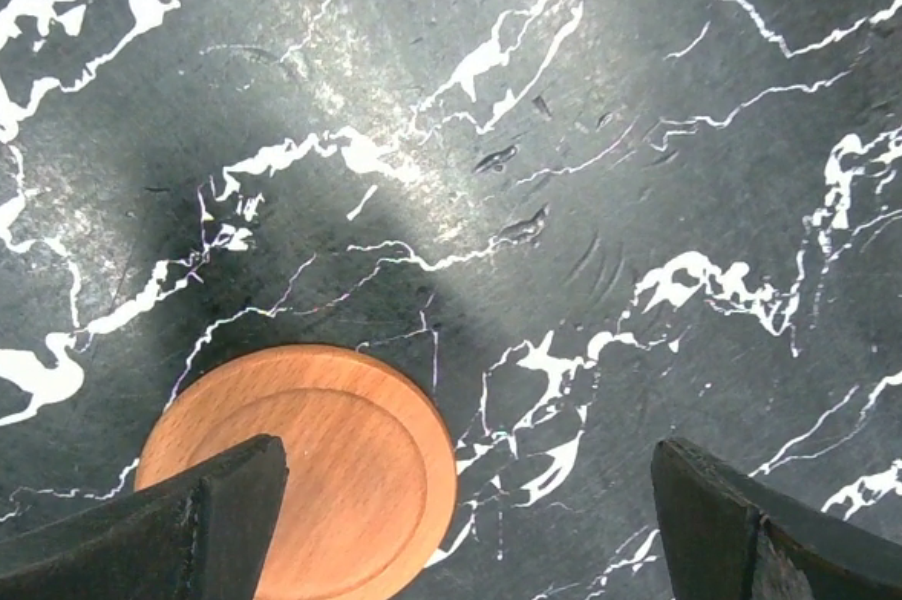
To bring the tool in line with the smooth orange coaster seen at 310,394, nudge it left.
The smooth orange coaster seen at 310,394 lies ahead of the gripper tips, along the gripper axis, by 0.03 meters.
